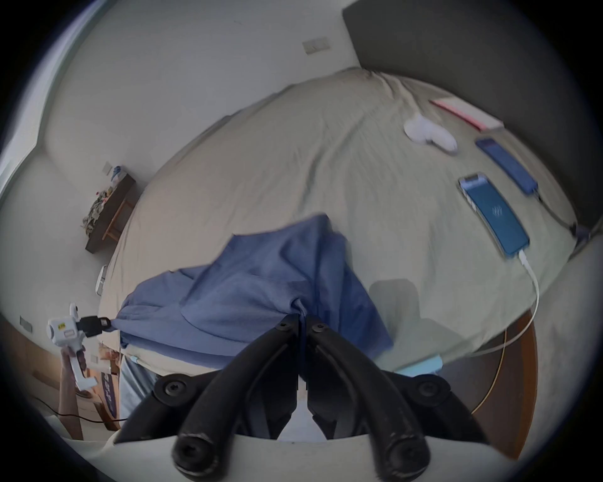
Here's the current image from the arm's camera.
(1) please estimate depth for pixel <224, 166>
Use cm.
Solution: Roughly 51 centimetres.
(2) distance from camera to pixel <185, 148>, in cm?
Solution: 110 centimetres or so.
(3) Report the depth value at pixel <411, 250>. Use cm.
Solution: Somewhere near 19 centimetres.
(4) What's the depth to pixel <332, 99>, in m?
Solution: I'd say 0.53 metres.
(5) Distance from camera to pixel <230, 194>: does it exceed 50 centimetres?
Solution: Nope.
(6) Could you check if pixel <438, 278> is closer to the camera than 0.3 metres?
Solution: Yep.
